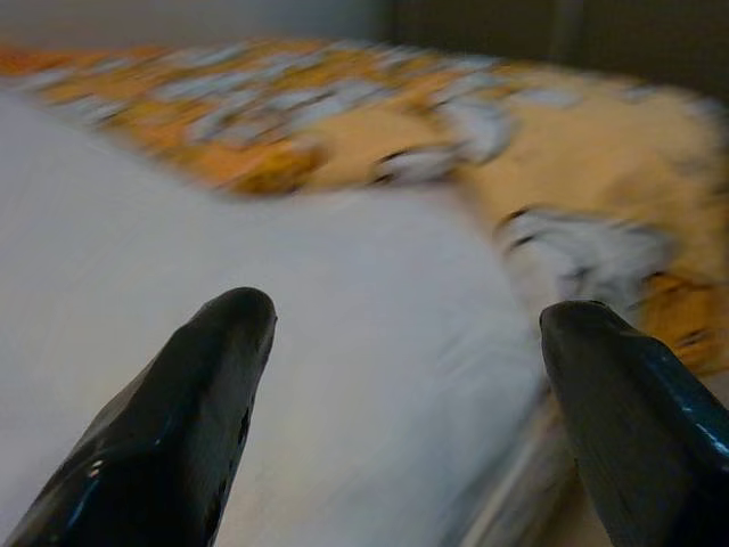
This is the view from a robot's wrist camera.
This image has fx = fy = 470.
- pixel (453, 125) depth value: 53 centimetres
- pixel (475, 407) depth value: 33 centimetres
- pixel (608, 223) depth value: 48 centimetres
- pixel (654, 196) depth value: 52 centimetres
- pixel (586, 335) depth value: 9 centimetres
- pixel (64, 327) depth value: 36 centimetres
